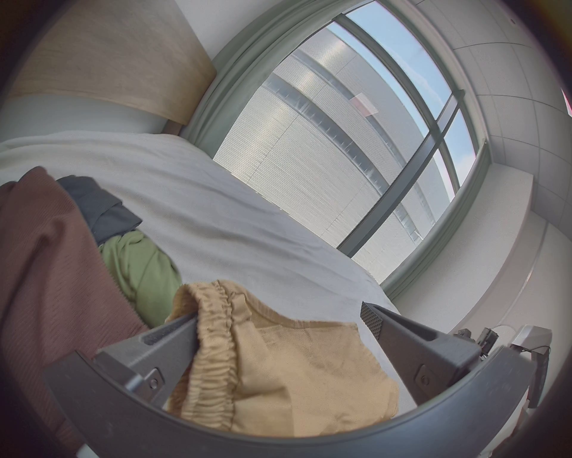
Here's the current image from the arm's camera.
Input: Is the point at [166, 182] out past 10cm from the camera?
[1] No [2] Yes
Output: 2
Input: Find the distance between the point at [340, 267] and the camera.
[1] 140.3cm [2] 82.9cm
Output: 2
Input: Would you say the point at [277, 108] is behind the point at [337, 136], depth-wise, from the camera's view?
[1] No [2] Yes
Output: 1
Input: Estimate the real-world distance between the point at [400, 271] and the point at [289, 296].
[1] 302.6cm [2] 96.8cm [3] 171.2cm [4] 54.8cm
Output: 3
Input: Of the point at [319, 189] and the point at [400, 271], which has the smaller depth?
[1] the point at [319, 189] [2] the point at [400, 271]
Output: 1
Input: From the camera, how far is the point at [289, 296]?
[1] 84.4cm [2] 19.7cm [3] 51.9cm [4] 31.9cm
Output: 4
